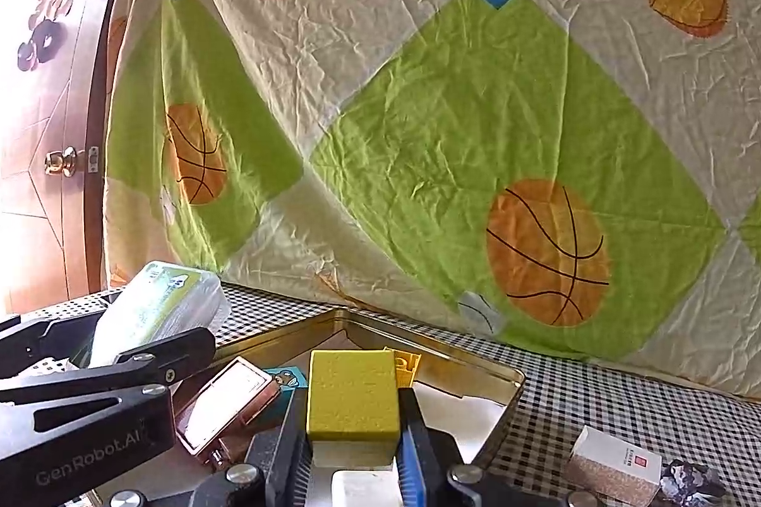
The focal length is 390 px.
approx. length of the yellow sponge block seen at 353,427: 3.4 cm
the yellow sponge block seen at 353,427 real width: 2.4 cm
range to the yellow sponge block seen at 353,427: 9.8 cm
